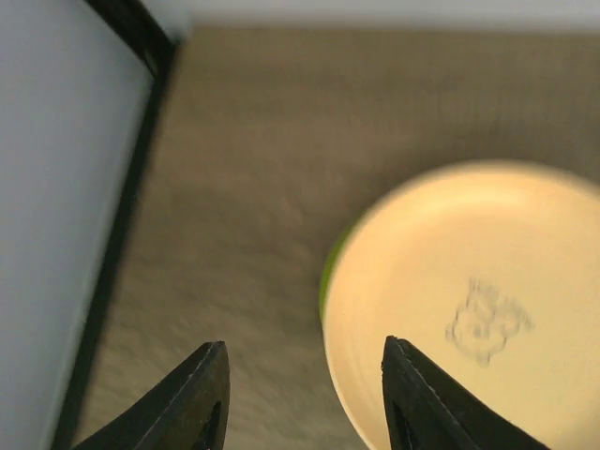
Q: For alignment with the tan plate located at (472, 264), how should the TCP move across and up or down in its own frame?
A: right by 10.7 cm, down by 4.9 cm
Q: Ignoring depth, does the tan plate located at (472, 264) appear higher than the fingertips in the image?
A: yes
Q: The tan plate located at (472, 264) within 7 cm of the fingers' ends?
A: no
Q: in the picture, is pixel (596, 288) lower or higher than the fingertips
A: higher
